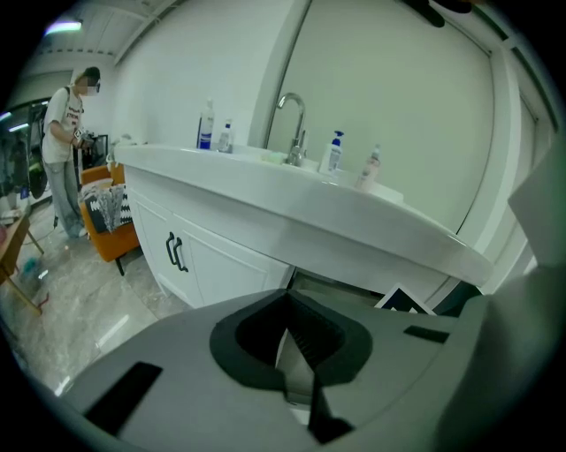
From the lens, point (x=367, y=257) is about 160 millimetres away.
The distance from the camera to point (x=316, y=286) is 279 millimetres.
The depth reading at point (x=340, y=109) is 541 millimetres.
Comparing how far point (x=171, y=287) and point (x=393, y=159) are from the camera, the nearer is point (x=171, y=287).
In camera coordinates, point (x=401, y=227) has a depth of 105 millimetres.
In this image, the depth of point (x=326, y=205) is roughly 119 millimetres.
